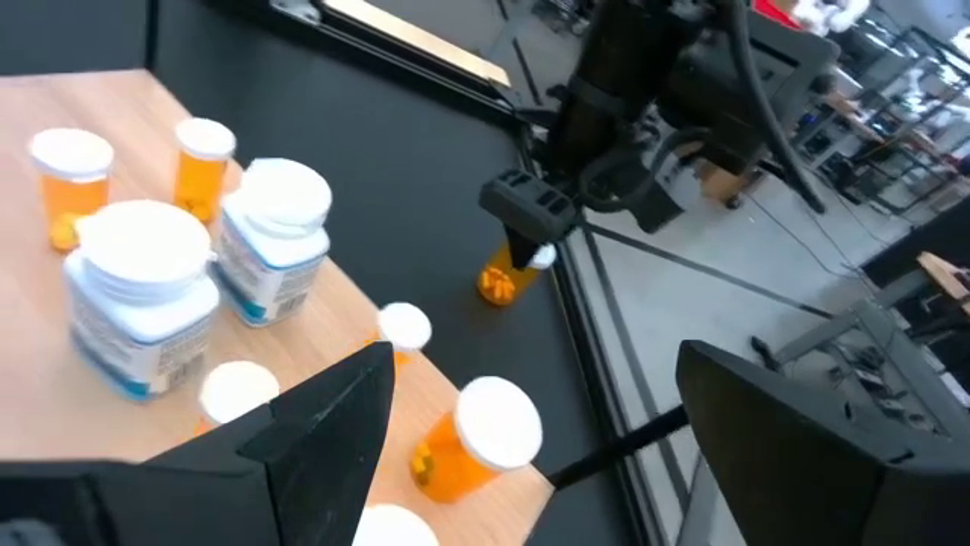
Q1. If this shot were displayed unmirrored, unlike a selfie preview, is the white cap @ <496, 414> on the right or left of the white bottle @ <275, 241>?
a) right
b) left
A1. a

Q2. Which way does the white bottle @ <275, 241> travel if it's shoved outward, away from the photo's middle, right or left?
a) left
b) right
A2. a

